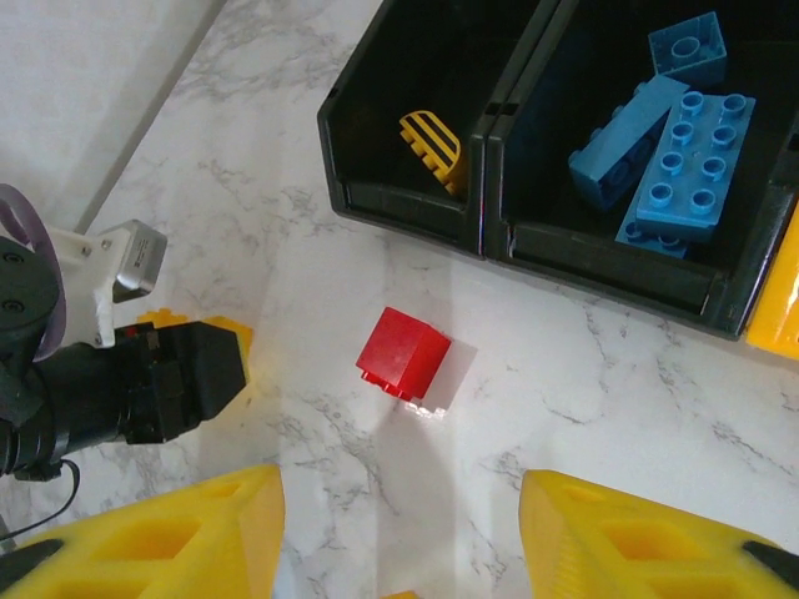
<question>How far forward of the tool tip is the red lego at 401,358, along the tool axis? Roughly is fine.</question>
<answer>6 in</answer>
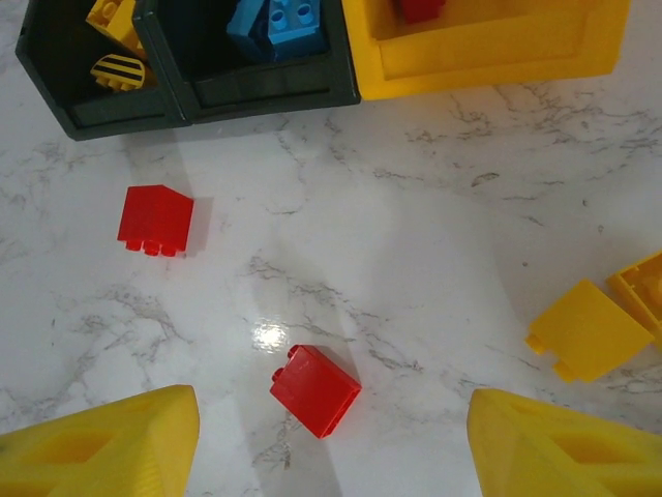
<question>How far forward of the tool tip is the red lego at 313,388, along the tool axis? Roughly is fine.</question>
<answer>4 in</answer>
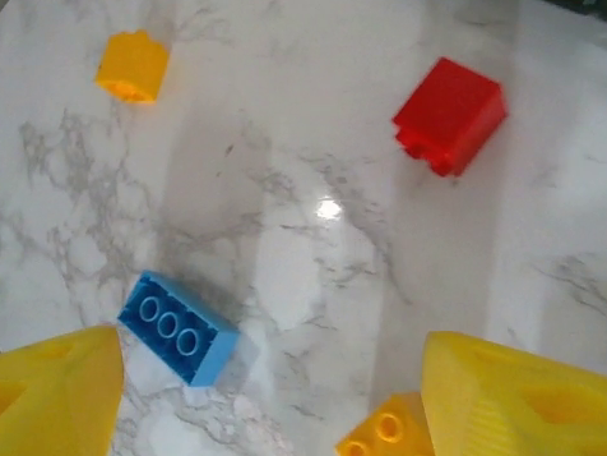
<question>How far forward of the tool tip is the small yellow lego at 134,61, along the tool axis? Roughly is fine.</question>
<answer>11 in</answer>
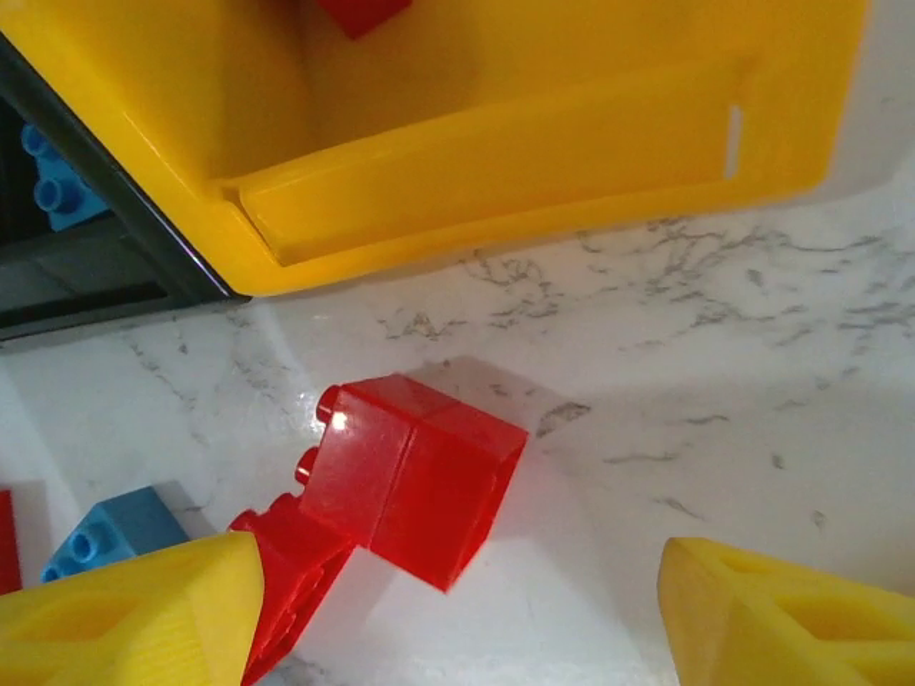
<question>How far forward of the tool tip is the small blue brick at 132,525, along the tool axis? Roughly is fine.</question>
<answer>2 in</answer>
